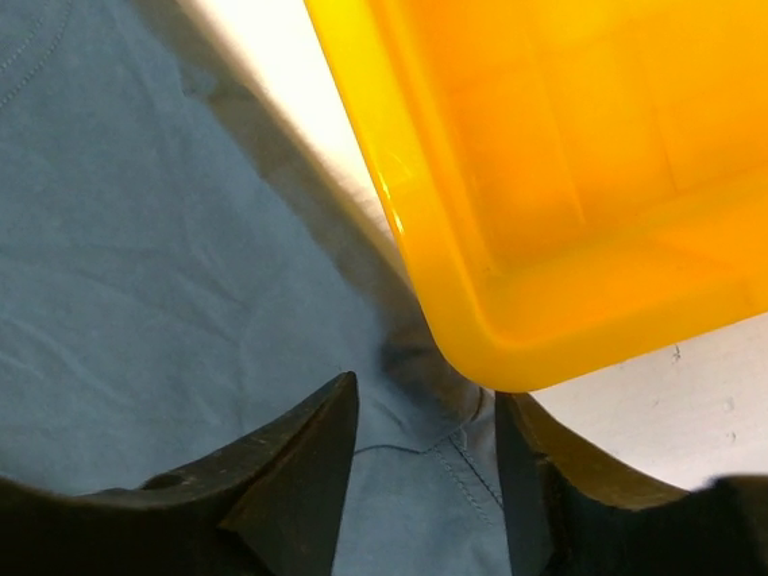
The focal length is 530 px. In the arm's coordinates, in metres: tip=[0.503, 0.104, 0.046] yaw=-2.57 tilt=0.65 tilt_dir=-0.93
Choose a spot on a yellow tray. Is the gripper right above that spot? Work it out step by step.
Yellow tray: at (613, 178)
Going straight down, the gripper lands at: (431, 359)
Gap right in the picture ≈ 0.056 m
Gap up in the picture ≈ 0.058 m
Picture right, in the arm's axes = (cos(yaw), sin(yaw)) = (cos(-2.57), sin(-2.57)) = (-0.841, -0.541)
Picture up, in the arm's axes = (-sin(yaw), cos(yaw)) = (0.541, -0.841)
Move = gap right × picture right + gap up × picture up = 0.056 × (-0.841, -0.541) + 0.058 × (0.541, -0.841) = (-0.016, -0.079) m
New position = tip + move = (0.503, 0.104) + (-0.016, -0.079) = (0.487, 0.025) m
Length of the move = √((-0.016)² + (-0.079)²) = 0.081 m
Lined up (within 0.02 m)? 0.081 ≥ 0.02, so no
